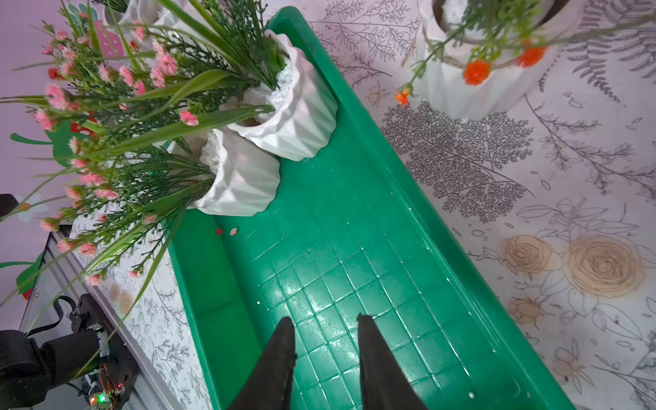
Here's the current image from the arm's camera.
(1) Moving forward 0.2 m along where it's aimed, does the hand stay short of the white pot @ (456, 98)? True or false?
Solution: False
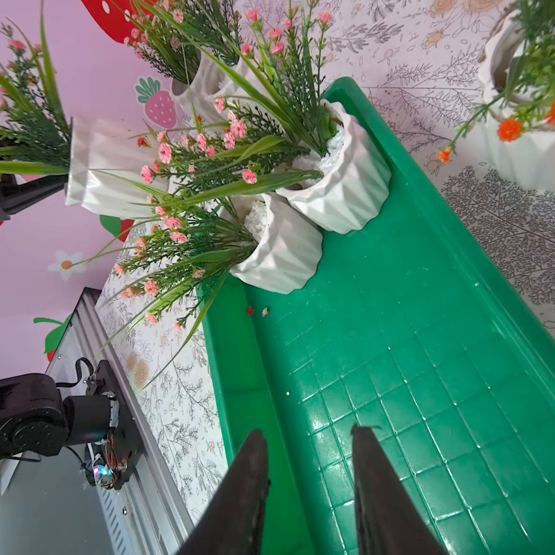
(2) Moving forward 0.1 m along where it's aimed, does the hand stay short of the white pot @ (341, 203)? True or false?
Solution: True
